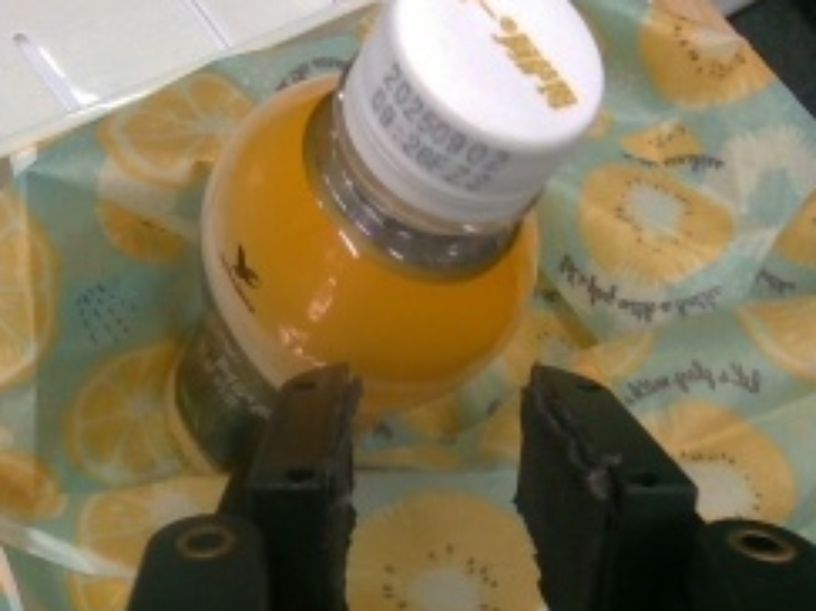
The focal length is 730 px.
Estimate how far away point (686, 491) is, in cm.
7.4
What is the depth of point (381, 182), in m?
0.085
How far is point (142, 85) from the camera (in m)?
0.245
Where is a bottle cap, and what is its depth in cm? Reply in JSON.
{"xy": [471, 99], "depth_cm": 7.5}
